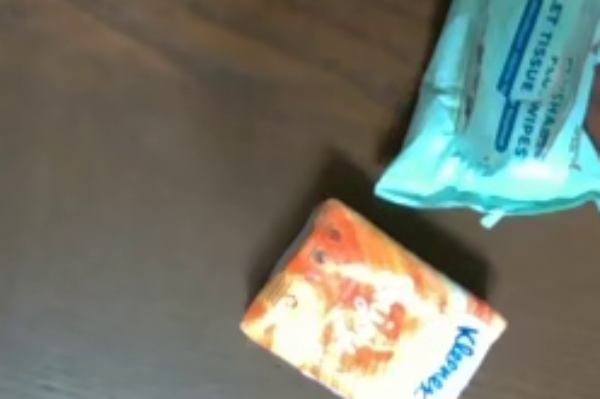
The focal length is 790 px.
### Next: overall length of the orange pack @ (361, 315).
around 7.3 cm

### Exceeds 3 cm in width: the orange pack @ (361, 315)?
Yes.

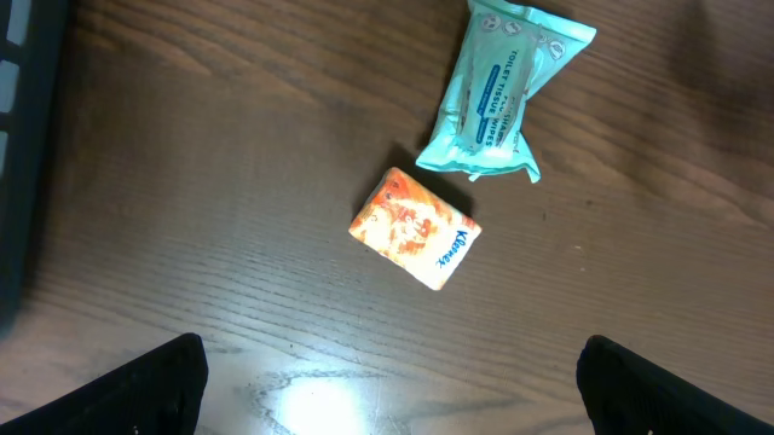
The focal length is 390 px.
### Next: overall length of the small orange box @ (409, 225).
around 7.2 cm

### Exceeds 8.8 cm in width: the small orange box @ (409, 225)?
No.

